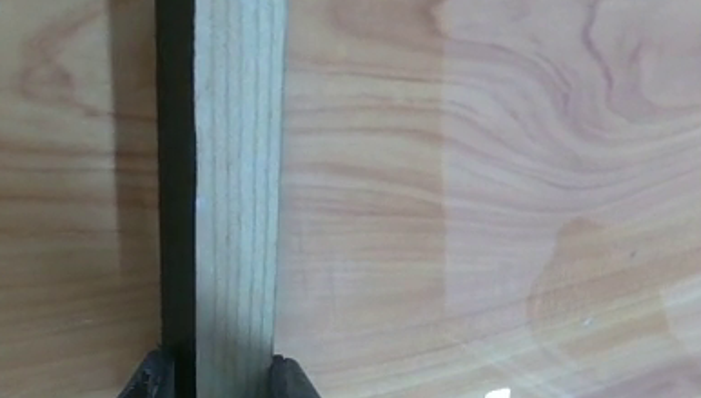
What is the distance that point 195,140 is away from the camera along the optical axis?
0.122 meters

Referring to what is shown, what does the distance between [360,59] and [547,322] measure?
87mm

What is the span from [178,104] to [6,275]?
0.139 ft

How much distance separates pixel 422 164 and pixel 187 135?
5.9 cm

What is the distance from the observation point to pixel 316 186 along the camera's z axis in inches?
6.13

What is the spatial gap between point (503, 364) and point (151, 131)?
0.108 metres

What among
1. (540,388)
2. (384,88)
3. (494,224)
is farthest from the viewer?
(540,388)

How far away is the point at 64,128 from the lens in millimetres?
128

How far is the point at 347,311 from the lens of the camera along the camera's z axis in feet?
0.553

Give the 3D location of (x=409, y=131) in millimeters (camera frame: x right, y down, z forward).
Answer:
(11, -13, 163)

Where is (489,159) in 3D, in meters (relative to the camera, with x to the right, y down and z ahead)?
(0.029, -0.008, 0.175)

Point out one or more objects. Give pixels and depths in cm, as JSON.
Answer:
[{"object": "pale wood rail", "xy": [242, 111], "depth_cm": 12.3}]

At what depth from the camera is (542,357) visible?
203mm

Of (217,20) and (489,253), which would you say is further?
(489,253)

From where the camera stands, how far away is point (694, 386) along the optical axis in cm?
24.0

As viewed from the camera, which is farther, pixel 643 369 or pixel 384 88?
pixel 643 369

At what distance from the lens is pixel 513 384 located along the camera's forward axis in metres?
0.201

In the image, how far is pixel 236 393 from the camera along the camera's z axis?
133 mm
